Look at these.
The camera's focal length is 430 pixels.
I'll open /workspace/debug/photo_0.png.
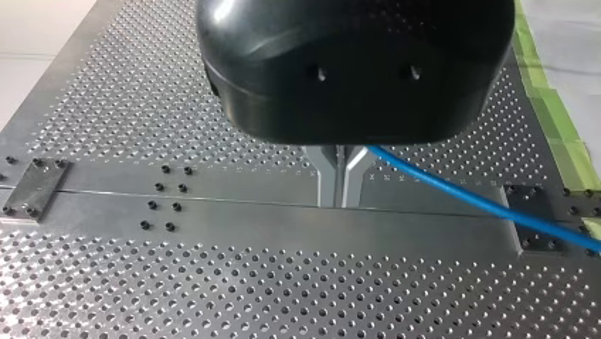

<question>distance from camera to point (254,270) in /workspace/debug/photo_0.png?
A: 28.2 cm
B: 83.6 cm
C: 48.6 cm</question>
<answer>C: 48.6 cm</answer>
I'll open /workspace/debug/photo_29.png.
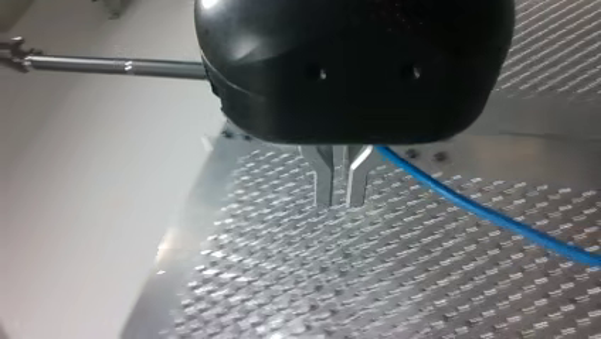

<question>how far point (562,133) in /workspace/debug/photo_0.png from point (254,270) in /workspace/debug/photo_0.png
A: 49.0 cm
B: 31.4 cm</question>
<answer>A: 49.0 cm</answer>
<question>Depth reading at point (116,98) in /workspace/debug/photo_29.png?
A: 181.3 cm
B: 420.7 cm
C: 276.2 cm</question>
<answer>A: 181.3 cm</answer>
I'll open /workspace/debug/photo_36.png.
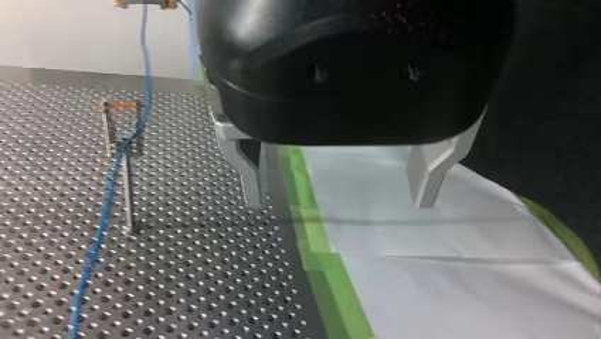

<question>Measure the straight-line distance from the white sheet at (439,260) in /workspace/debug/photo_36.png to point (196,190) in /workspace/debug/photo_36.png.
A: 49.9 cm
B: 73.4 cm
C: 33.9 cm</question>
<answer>C: 33.9 cm</answer>
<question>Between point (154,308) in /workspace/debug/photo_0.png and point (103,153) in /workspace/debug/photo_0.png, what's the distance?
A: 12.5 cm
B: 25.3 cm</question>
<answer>B: 25.3 cm</answer>
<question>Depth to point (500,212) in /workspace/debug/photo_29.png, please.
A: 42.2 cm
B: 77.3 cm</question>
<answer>A: 42.2 cm</answer>
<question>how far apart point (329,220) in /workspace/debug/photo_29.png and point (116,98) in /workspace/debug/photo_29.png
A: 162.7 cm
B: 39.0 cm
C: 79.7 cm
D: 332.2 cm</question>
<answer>A: 162.7 cm</answer>
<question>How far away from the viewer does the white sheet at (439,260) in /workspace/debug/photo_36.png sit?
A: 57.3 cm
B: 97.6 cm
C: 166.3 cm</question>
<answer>A: 57.3 cm</answer>
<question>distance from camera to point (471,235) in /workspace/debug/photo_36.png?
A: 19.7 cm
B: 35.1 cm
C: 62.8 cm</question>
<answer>C: 62.8 cm</answer>
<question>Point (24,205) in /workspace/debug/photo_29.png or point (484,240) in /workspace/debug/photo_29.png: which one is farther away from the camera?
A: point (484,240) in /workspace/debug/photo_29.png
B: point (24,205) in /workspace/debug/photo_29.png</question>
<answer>B: point (24,205) in /workspace/debug/photo_29.png</answer>
